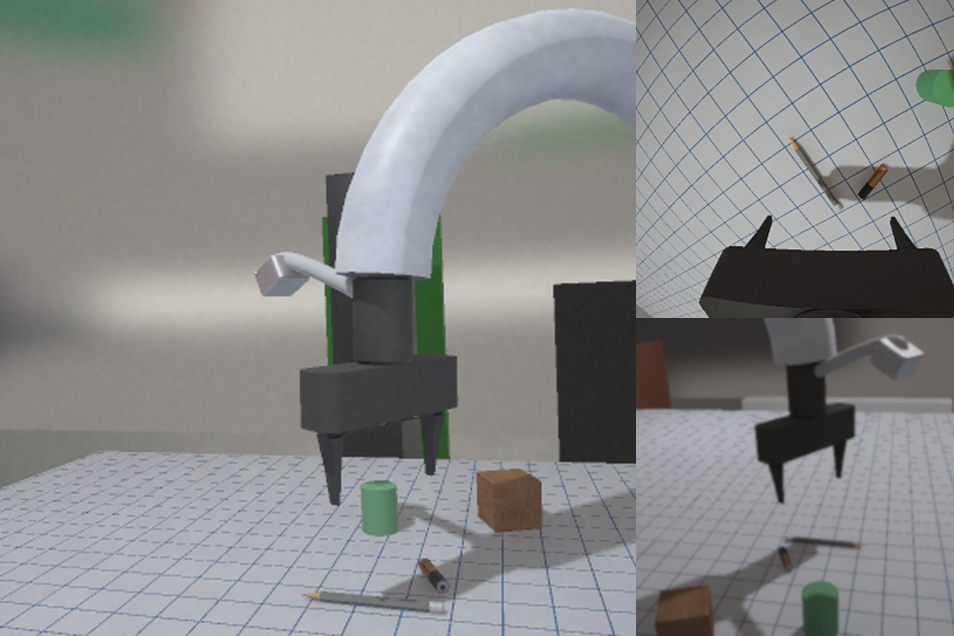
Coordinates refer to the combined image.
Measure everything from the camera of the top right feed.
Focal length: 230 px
Input: Need the left-right offset of the cylinder wrt the fingertips. Round it.
Output: 10cm to the right
Input: Can you confirm the pencil lies to the right of the end effector? Answer yes or no.
Output: no
Input: Which way, and how far, should the hand shift sideways to be centered on the battery? Round it.
Output: 4cm to the right
Input: you need to point at the cylinder - up or down in your camera picture?
Output: up
Input: How far must the jaws travel forward to reach the level of the cylinder? Round it.
Output: roughly 4cm
Input: How far ahead of your fingertips is the battery, counting only the way the gripper faces? Round it.
Output: roughly 7cm
